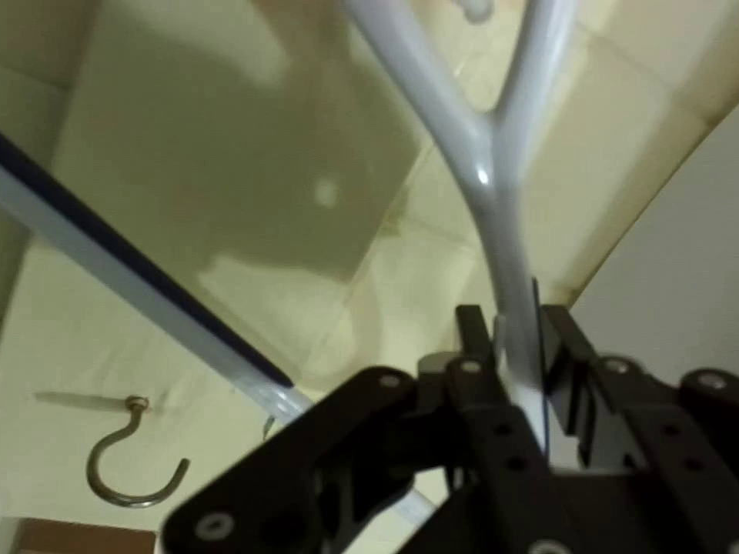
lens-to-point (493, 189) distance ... 15cm
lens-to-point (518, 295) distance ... 16cm
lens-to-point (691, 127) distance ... 21cm
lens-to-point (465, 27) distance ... 16cm
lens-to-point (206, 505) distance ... 9cm
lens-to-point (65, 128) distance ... 15cm
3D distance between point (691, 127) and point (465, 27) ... 10cm
